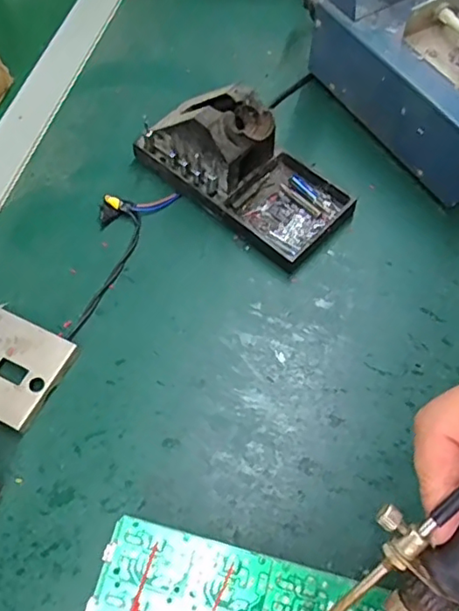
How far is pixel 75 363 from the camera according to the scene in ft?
1.242

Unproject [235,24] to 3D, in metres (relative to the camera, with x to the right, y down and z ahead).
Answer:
(0.006, -0.270, 0.556)

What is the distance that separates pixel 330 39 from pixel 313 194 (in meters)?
0.134

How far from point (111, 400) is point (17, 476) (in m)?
0.070

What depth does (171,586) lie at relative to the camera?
10.05 inches

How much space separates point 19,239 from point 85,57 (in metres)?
0.209

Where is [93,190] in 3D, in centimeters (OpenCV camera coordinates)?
(-10.7, -9.0, 45.4)

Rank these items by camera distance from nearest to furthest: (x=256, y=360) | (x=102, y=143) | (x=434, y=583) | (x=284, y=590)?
(x=434, y=583) < (x=284, y=590) < (x=256, y=360) < (x=102, y=143)

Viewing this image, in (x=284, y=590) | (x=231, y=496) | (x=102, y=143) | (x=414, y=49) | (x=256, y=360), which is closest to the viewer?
(x=284, y=590)

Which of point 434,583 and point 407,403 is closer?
point 434,583

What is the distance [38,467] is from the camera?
0.348 meters

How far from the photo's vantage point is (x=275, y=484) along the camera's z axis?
34.3 cm

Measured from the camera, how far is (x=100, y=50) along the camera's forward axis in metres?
0.536

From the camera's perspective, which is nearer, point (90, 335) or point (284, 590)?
point (284, 590)

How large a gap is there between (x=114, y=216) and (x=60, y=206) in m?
0.045

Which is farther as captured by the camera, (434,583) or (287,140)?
(287,140)

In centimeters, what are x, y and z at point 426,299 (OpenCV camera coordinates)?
(13.5, -0.4, 40.3)

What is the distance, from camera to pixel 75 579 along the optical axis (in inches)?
12.59

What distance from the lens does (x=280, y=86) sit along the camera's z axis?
51.9cm

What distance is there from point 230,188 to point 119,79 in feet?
0.620

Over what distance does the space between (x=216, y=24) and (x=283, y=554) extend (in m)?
0.472

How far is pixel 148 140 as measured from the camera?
1.448 feet

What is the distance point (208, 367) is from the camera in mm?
379
